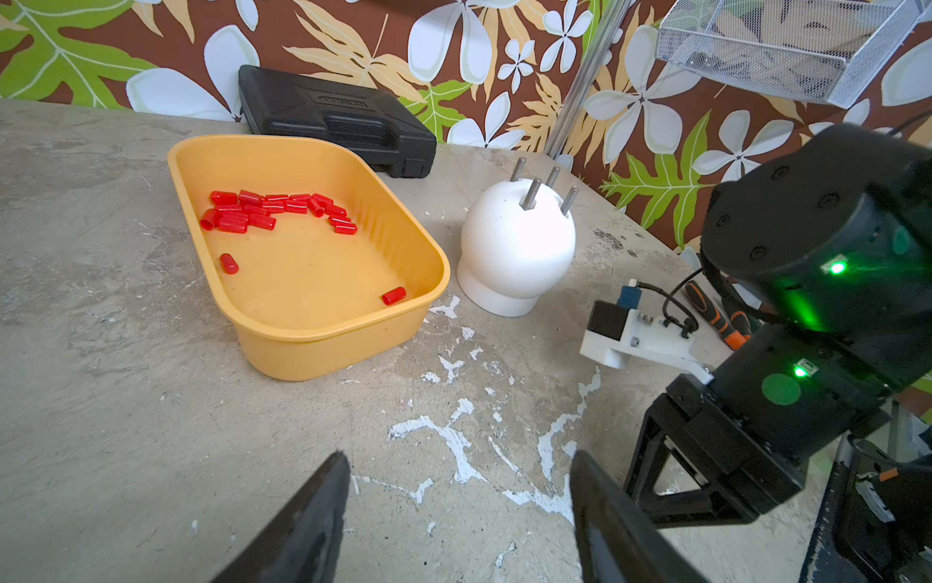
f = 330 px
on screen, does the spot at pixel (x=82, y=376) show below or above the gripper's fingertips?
above

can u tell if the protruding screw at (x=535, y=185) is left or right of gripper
right

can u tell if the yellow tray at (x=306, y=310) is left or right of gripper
left

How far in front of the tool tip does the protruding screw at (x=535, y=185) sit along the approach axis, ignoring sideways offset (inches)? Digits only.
9.0

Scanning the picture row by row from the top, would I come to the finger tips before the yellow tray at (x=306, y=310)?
no

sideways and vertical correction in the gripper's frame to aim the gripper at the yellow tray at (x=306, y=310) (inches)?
5.2 to the left, 2.1 down

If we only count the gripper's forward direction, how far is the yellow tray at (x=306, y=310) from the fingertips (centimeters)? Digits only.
17.3

